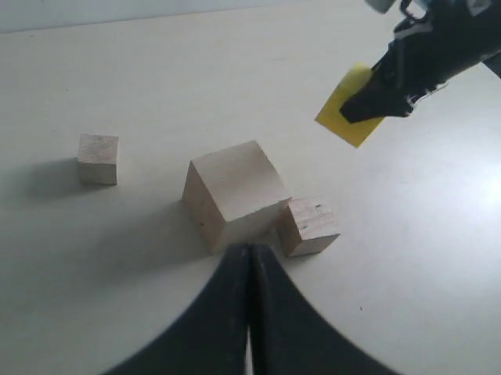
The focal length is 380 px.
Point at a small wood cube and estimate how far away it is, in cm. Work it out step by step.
Location: (98, 150)
Edges: (97, 183), (98, 135)
Span in pixels = √((98 − 97)² + (183 − 135)²) = 48 px
Physical span ≈ 5.3 cm
Depth = focal length × physical span ÷ span in pixels = 380 × 5.3 ÷ 48 = 42.0 cm
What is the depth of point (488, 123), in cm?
69.8
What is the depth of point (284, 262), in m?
0.435
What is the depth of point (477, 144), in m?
0.654
